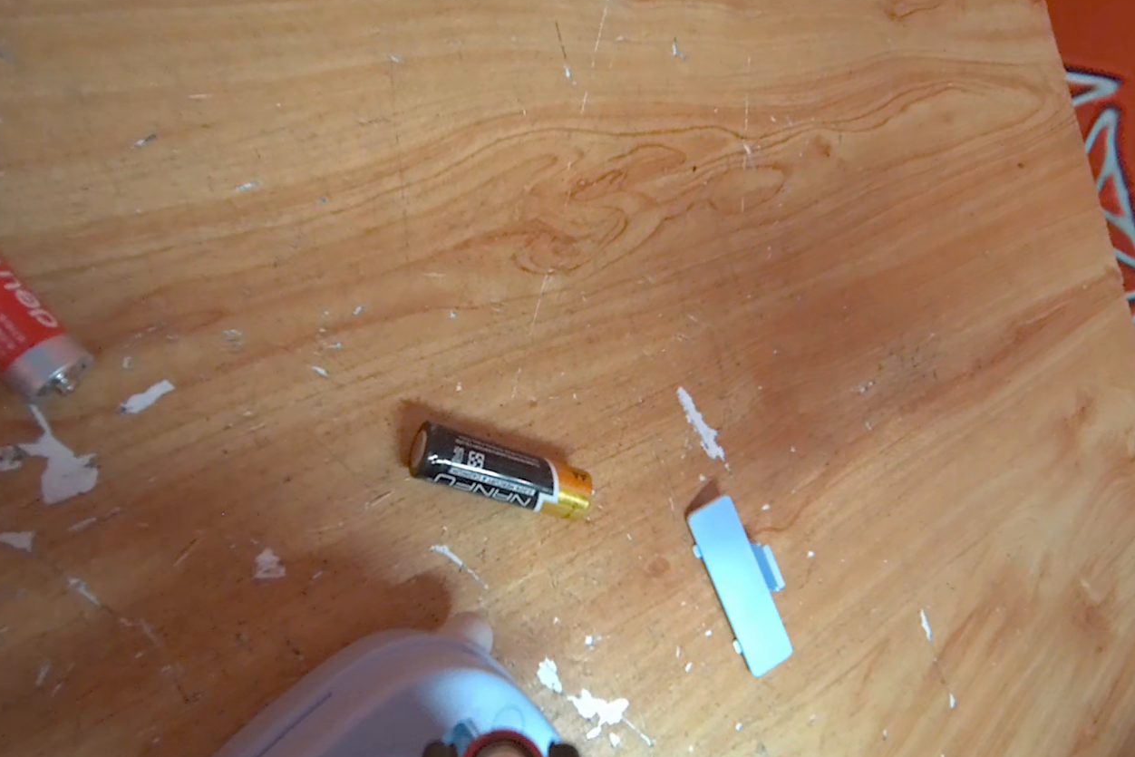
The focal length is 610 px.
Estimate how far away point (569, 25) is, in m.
0.198
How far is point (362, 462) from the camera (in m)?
0.152
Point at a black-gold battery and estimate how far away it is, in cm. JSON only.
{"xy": [453, 460], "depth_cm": 15.0}
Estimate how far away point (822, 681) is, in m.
0.223
